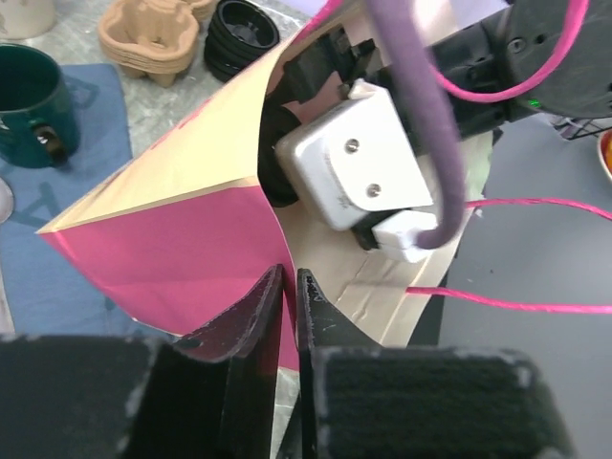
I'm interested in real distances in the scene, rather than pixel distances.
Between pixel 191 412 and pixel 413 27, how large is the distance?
0.229ft

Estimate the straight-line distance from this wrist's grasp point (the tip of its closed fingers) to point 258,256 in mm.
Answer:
15

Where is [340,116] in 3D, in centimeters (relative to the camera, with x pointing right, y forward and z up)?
(1.3, 13.8, 4.3)

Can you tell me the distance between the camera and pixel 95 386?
0.103 feet

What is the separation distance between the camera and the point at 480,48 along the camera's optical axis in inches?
6.89

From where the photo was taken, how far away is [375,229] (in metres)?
0.151

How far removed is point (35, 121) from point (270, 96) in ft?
0.752

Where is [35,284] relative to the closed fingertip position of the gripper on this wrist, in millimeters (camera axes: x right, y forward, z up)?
(-236, 183, -30)

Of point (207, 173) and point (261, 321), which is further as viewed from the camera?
point (207, 173)

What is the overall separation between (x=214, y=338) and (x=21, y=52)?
0.423m

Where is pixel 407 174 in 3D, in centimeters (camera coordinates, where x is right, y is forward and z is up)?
(4.1, 14.8, 2.3)

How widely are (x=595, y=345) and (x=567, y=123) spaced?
16.33 inches

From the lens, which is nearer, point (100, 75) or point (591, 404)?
point (591, 404)

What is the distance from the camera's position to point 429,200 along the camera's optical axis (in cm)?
15.4

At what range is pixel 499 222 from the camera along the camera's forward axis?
51.9 centimetres

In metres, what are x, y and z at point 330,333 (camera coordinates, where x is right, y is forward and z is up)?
(0.006, 0.084, -0.023)

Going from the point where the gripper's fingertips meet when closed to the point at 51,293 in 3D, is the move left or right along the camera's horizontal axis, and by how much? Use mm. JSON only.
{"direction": "left", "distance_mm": 222}

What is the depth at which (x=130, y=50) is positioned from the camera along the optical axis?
0.418m

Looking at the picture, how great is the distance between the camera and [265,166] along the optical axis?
278 mm

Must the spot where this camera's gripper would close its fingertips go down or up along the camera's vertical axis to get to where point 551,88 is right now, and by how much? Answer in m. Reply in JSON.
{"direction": "up", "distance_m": 0.064}

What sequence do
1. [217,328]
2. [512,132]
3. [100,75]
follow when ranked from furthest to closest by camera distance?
[512,132] → [100,75] → [217,328]

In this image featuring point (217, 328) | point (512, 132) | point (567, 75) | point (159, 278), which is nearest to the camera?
point (217, 328)

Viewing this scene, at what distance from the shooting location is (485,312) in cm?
44.3

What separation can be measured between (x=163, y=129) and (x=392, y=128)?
382 millimetres

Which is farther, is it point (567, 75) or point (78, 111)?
point (78, 111)

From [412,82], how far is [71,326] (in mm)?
357

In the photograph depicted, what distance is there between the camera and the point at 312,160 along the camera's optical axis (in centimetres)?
13.8
